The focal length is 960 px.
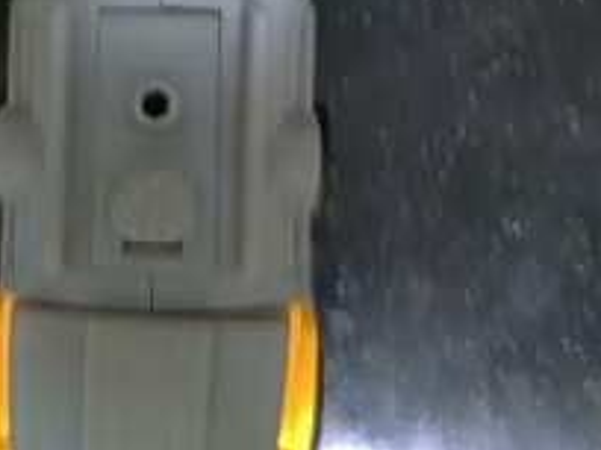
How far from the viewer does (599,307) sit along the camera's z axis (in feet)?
0.707

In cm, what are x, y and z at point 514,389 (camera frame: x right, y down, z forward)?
(4.4, 3.4, 21.3)

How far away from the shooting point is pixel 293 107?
0.138m

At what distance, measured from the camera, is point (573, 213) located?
0.703 feet

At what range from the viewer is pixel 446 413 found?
0.211 metres

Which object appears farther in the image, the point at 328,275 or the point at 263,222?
the point at 328,275

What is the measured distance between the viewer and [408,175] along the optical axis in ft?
0.684

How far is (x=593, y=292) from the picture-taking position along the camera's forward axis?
21.5 centimetres

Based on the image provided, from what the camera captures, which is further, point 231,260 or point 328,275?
point 328,275

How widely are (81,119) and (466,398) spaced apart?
11.7cm

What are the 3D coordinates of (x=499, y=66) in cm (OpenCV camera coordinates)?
(4.2, -3.5, 21.1)

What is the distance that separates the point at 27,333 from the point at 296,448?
4.3 centimetres

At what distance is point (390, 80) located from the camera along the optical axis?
0.680 ft

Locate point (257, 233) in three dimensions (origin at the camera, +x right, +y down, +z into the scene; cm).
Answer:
(-0.6, 0.1, 13.3)

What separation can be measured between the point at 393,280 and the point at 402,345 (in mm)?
14

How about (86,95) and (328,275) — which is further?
(328,275)

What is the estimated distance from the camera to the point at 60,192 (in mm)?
129

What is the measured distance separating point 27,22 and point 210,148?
0.032m

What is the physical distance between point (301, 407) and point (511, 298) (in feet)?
0.270

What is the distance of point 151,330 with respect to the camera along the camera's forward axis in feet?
0.424

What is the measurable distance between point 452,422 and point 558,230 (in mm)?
46
